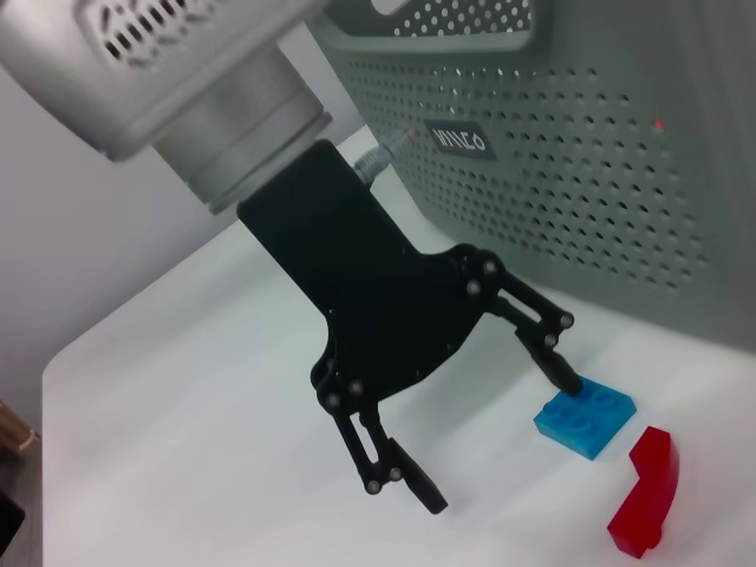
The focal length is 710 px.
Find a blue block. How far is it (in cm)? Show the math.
Position in the image: (585, 412)
Edge pixels: (560, 443), (607, 388)
Size in pixels = sqrt((607 - 560)^2 + (443 - 388)^2) = 72 px
Physical size ≈ 3.2 cm
Depth = focal length * physical size / size in pixels = 710 * 3.2 / 72 = 31.6 cm
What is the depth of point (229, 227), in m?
0.725
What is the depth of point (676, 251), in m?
0.283
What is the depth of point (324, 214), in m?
0.250
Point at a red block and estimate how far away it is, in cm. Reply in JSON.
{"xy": [644, 490], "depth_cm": 26.8}
